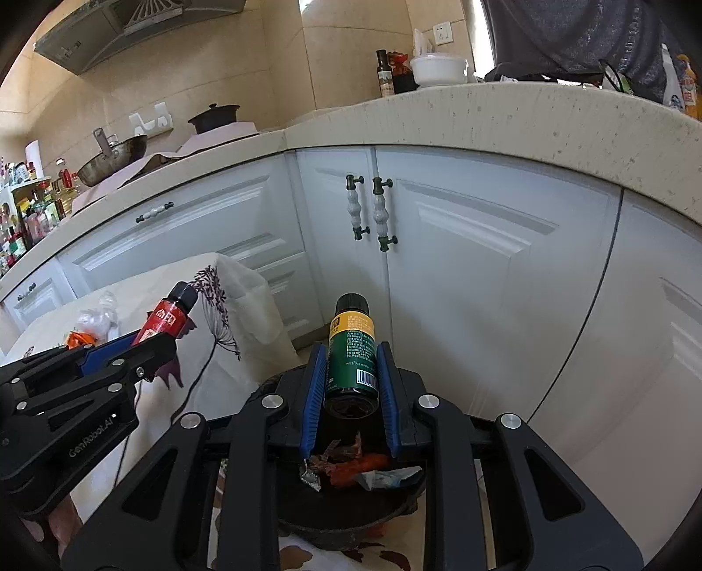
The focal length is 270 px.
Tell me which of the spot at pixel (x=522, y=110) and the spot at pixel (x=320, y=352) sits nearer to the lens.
the spot at pixel (x=320, y=352)
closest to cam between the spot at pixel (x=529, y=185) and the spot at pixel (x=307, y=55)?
the spot at pixel (x=529, y=185)
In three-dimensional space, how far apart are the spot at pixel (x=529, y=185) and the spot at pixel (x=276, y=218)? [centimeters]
68.3 centimetres
